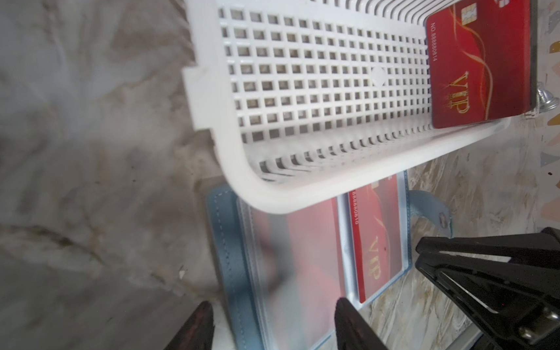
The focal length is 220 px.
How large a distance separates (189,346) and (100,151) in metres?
0.069

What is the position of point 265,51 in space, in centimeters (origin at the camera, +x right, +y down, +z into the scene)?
(-0.8, -5.7, 11.4)

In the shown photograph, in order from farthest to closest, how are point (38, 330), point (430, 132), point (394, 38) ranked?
point (430, 132) > point (394, 38) > point (38, 330)

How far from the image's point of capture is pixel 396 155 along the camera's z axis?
108 millimetres

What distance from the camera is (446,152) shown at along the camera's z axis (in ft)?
0.437

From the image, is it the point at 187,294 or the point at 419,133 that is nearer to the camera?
the point at 187,294

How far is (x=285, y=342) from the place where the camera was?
120 mm

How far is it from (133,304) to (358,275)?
12.5 centimetres

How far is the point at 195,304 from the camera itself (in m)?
0.095

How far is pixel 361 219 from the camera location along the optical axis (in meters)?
0.142

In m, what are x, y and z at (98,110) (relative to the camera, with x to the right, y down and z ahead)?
(-0.064, -0.021, 0.078)

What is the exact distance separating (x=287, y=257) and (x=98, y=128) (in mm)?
97

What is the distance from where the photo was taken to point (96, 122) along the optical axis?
7.7cm

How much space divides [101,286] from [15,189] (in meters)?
0.039

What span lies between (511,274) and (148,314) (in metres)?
0.206

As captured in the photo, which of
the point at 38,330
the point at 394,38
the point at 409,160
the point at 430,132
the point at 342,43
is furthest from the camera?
the point at 430,132

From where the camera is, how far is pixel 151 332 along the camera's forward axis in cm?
8.5

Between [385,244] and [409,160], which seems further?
[385,244]

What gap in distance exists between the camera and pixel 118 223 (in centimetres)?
8.0

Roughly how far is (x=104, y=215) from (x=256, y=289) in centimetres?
7.2

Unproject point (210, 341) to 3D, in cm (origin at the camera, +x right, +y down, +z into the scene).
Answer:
(-2.8, 6.3, 8.4)

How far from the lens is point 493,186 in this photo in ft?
1.032

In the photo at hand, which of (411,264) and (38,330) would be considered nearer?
(38,330)
